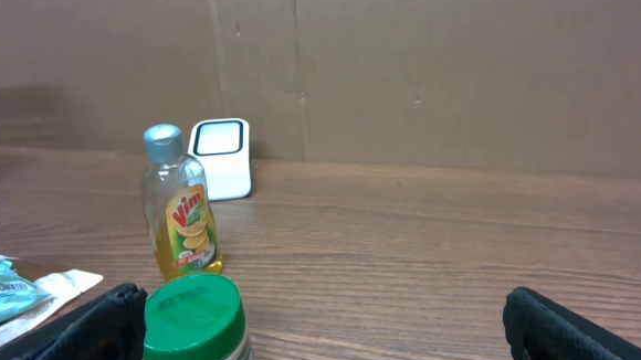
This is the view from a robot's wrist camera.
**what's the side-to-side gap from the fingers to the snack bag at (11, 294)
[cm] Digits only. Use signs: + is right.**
-28.7

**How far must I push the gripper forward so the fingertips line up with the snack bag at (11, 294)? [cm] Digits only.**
16.8

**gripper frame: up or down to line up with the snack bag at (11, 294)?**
down

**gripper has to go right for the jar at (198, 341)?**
no

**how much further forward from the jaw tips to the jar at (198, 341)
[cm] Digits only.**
7.7

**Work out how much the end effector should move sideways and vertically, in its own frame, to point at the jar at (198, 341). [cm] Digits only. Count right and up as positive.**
(-8.0, -10.6)

